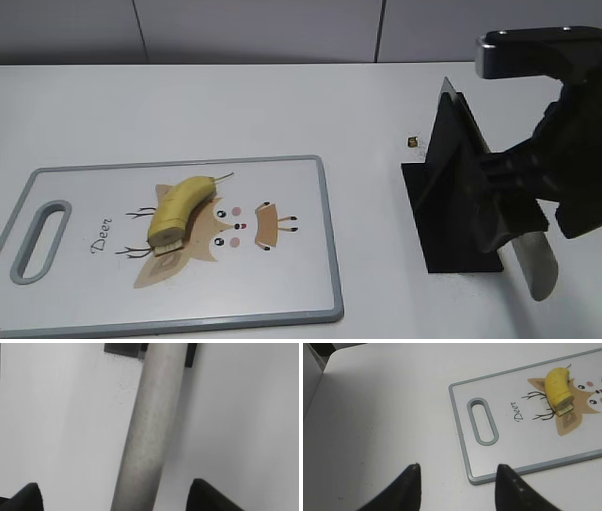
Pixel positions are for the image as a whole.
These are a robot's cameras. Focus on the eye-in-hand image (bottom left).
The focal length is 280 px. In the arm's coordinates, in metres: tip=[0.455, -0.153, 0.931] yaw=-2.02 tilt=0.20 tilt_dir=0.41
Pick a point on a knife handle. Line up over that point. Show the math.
Knife handle: pixel (155, 432)
Spot straight below the gripper: (117, 497)
Gap right in the picture ≈ 0.016 m
Gap up in the picture ≈ 0.031 m
Picture right, in the arm's axes = (cos(yaw), sin(yaw)) = (cos(-2.02), sin(-2.02)) = (-0.434, -0.901)
Picture up, in the arm's axes = (-sin(yaw), cos(yaw)) = (0.901, -0.434)
Move = gap right · picture right + gap up · picture up = 0.016 · (-0.434, -0.901) + 0.031 · (0.901, -0.434) = (0.021, -0.028) m
Goal = tip + move = (0.455, -0.153) + (0.021, -0.028) = (0.476, -0.181) m
Length of the move = √(0.021² + (-0.028)²) = 0.035 m
Lined up to begin with (within 0.02 m)? 0.035 ≥ 0.02, so no
